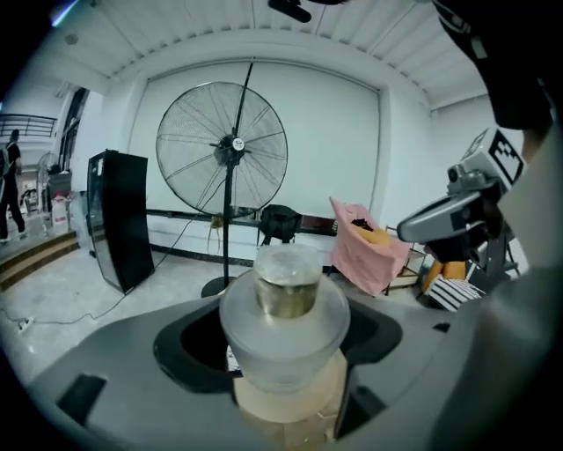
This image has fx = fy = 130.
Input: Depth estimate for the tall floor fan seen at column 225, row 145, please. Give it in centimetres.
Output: It's roughly 63.7cm from the lens.
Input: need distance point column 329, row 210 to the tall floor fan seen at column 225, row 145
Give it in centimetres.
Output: That's roughly 133.4cm.
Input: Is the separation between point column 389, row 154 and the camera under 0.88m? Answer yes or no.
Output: No.
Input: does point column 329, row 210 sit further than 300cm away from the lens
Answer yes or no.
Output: No.
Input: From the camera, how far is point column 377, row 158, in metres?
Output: 1.434m or so.
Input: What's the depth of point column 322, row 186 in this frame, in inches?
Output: About 59.2in.
